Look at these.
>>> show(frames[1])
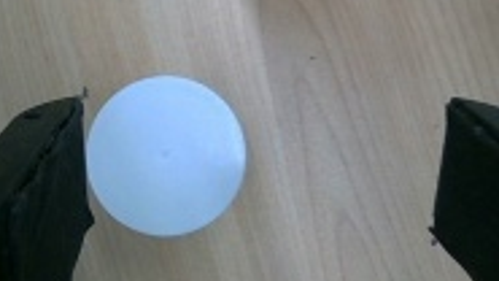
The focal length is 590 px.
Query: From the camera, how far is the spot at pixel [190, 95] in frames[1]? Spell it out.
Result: fifteen centimetres
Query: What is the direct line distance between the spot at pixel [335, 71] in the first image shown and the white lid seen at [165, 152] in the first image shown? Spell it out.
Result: eight centimetres
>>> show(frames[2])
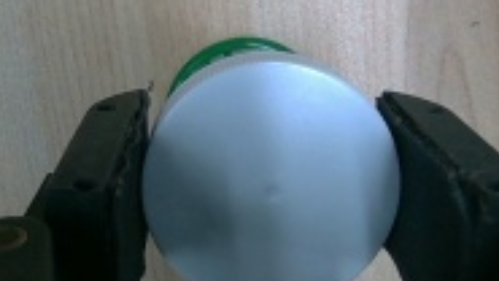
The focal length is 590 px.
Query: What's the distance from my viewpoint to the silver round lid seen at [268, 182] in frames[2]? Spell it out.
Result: nine centimetres
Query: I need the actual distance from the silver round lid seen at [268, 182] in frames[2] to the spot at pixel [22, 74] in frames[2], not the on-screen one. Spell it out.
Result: eight centimetres
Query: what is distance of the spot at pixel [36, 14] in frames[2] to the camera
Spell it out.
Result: thirteen centimetres
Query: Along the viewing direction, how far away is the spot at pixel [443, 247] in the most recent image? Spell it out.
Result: eight centimetres
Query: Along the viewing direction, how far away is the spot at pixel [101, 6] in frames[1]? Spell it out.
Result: twenty centimetres
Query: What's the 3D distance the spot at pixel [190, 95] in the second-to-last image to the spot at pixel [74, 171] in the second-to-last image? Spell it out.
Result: six centimetres
